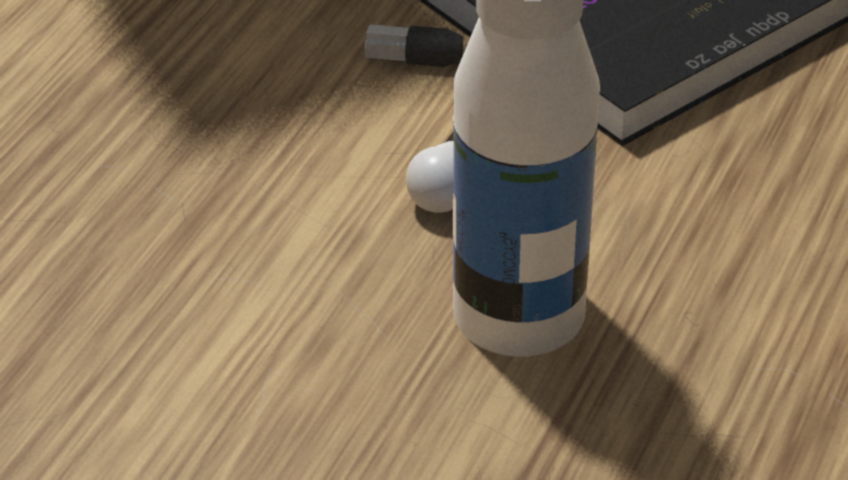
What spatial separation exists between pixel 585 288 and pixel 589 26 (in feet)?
0.450

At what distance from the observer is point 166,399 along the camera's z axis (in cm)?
62.1

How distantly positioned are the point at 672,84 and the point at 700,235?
63 mm

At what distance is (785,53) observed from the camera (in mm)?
747

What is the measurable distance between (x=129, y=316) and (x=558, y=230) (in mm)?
145

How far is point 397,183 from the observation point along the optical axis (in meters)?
0.695

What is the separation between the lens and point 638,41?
0.728m

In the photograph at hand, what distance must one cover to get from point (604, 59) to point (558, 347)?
0.131 m

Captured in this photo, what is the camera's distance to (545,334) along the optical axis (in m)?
0.629

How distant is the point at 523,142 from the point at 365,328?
0.327 feet

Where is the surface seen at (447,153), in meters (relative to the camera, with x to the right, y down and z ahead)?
(0.008, -0.029, 0.673)

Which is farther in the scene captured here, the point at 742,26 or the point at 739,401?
the point at 742,26

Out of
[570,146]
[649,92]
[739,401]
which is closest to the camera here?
[570,146]

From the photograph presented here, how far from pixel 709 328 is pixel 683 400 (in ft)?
0.109

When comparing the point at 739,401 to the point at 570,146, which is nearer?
the point at 570,146

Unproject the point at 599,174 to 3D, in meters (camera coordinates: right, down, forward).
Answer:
(0.061, -0.023, 0.698)

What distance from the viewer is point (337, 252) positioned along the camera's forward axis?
0.670 meters

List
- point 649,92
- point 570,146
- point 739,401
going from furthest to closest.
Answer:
point 649,92 → point 739,401 → point 570,146

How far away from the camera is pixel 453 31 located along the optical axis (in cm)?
74.3

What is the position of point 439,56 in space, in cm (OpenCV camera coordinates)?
(0.6, -6.7, 73.7)

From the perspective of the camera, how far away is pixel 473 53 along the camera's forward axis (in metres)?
0.574

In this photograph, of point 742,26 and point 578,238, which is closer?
point 578,238

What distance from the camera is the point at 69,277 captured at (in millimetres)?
662
